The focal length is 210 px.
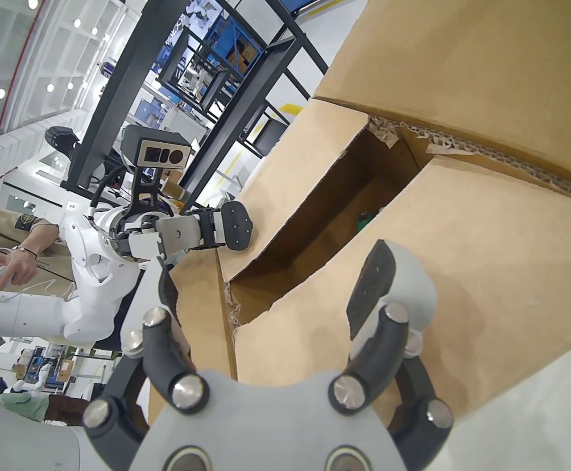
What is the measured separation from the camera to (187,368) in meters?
0.06

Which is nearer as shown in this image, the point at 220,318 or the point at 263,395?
the point at 263,395

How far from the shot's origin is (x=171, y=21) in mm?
622

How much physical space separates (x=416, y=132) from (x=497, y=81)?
48 millimetres

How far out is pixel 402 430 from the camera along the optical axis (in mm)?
61

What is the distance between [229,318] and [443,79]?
10.25 inches

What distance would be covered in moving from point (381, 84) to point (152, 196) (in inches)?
11.00

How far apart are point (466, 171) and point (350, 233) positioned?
8.35 inches

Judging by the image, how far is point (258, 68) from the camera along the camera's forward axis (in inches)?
33.22

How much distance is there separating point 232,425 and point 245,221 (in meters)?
0.21

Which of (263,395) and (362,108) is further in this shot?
(362,108)

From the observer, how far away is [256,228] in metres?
0.25

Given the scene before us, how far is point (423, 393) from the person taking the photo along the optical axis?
65 mm

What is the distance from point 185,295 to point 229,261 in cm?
8.2

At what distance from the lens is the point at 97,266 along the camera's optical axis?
31.2 centimetres

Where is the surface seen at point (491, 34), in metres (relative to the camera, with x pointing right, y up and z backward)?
(0.123, 0.120, -0.108)

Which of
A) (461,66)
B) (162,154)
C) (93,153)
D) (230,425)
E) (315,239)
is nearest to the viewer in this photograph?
(230,425)

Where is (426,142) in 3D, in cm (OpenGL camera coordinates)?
(9.6, 6.3, -14.0)

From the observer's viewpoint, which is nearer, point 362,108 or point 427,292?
point 427,292

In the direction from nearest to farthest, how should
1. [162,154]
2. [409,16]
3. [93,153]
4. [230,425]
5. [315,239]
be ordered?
[230,425] → [409,16] → [162,154] → [315,239] → [93,153]

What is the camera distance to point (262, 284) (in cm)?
29.5

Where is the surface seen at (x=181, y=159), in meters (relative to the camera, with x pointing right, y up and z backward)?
(-0.123, 0.091, -0.254)

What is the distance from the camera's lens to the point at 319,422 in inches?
2.15
